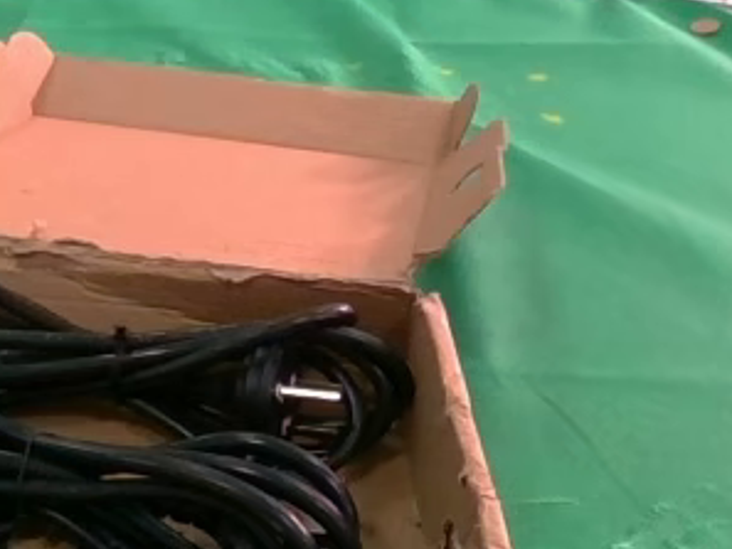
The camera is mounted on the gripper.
Input: Could you figure out which of pixel x=605, y=75 and pixel x=18, y=281 is farther away?
Output: Pixel x=605, y=75.
Input: Range to pixel x=595, y=198?
Output: Approx. 0.48 m.
Input: Give the depth of pixel x=565, y=434 relative to the camera.
Output: Approx. 0.35 m.
Input: Pixel x=336, y=11 closer than 0.29 m to the lens?
Output: No.
Input: Is pixel x=370, y=473 out past 0.6 m from the camera?
Output: No.
Input: Is pixel x=462, y=481 at less than 0.4 m from the camera?
Output: Yes.
